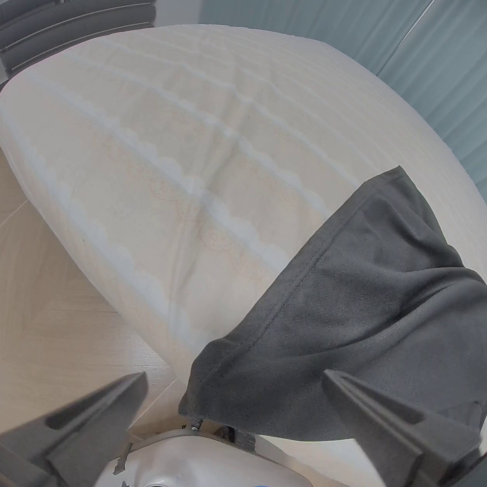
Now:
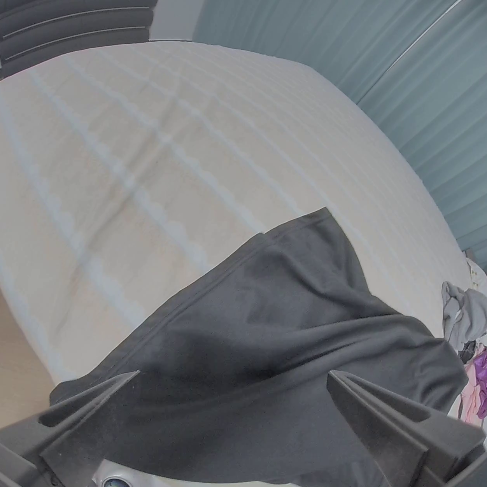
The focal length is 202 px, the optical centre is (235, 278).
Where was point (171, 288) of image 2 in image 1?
[303, 231]
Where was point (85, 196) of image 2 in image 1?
[186, 143]
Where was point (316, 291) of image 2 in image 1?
[414, 238]
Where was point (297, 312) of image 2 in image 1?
[405, 256]
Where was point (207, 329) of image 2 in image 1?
[346, 269]
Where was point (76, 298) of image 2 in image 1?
[203, 243]
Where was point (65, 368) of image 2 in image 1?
[194, 330]
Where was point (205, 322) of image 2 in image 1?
[342, 263]
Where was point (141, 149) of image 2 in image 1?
[228, 106]
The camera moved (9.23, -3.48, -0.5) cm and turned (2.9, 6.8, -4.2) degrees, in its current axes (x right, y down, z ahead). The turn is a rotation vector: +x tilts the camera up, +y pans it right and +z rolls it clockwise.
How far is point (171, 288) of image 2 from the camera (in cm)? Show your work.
Match in image 1: (303, 231)
Lens distortion: small
Without the rotation = (303, 231) rotated by (-2.9, -6.8, 4.2) degrees = (279, 247)
Disparity in x = 279 − 171 = 108 px
Pixels from centre = 279 − 235 = 44 px
Depth = (focal length × move right − pixels from centre × move ahead) ÷ disparity = (202 × 9.23 − 44 × (-0.5)) ÷ 108 = (1864.46 − (-22)) ÷ 108 = 1886.46 ÷ 108 = 17.5 cm
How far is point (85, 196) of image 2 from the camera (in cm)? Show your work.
Match in image 1: (186, 143)
Lens distortion: too large to triangulate
Depth ≈ 15.9 cm
